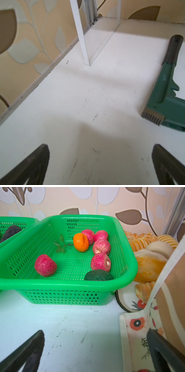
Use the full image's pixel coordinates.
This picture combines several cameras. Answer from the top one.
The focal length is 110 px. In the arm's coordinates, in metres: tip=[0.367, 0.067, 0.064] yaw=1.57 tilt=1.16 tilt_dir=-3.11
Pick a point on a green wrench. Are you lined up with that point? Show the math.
Green wrench: at (169, 100)
Where the gripper would land if lowered straight down: (103, 161)
Gap right in the image ≈ 0.098 m
Gap up in the image ≈ 0.063 m
Image right, in the arm's axes = (cos(yaw), sin(yaw)) = (cos(1.57), sin(1.57)) = (0.001, 1.000)
Image up, in the arm's axes = (-sin(yaw), cos(yaw)) = (-1.000, 0.001)
Move = gap right × image right + gap up × image up = 0.098 × (0.001, 1.000) + 0.063 × (-1.000, 0.001) = (-0.063, 0.098) m
Goal = tip + move = (0.367, 0.067) + (-0.063, 0.098) = (0.304, 0.165) m
Length of the move = √((-0.063)² + 0.098²) = 0.117 m
Lined up (within 0.02 m)? 0.117 ≥ 0.02, so no
